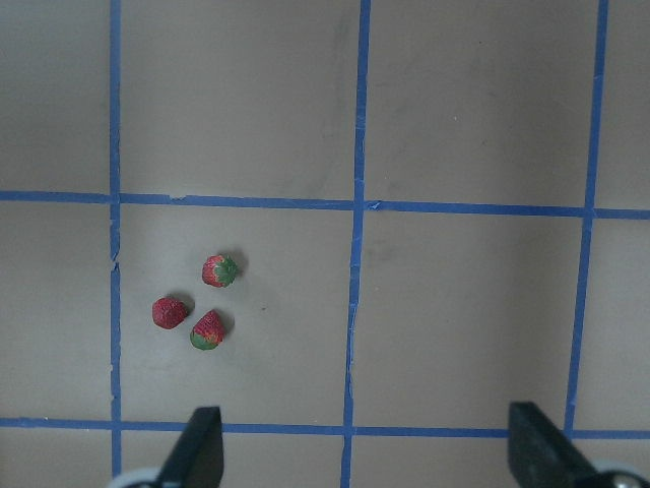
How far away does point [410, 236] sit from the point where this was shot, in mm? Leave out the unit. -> 477
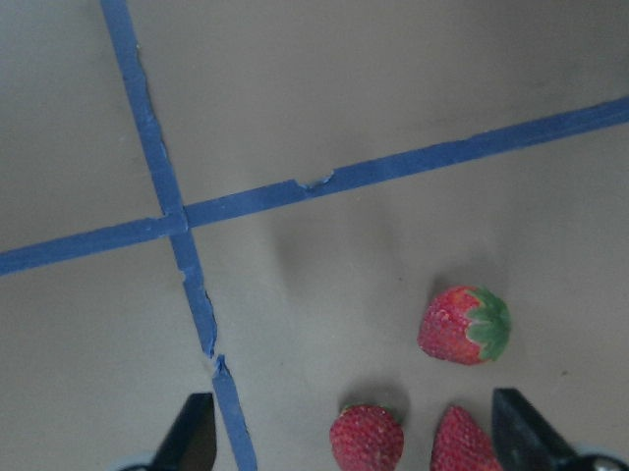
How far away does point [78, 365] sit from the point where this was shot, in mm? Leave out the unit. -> 207
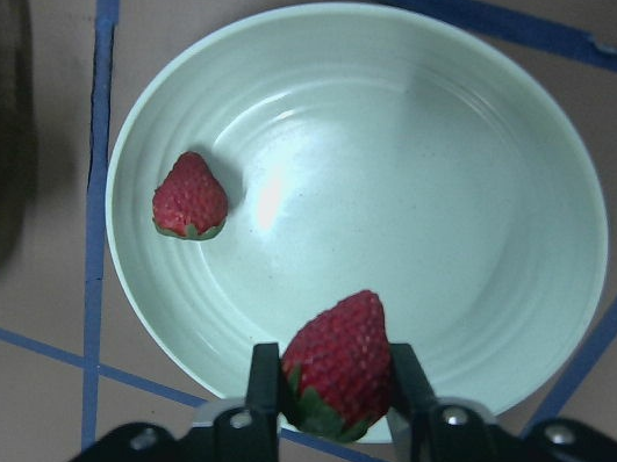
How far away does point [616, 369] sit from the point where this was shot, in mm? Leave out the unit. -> 244
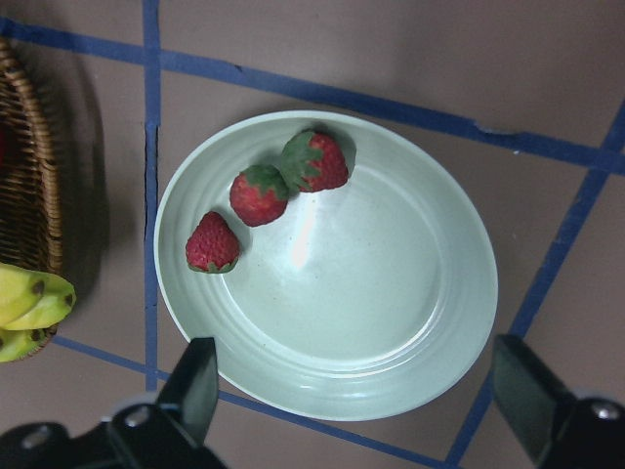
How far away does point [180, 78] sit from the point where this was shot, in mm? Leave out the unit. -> 246
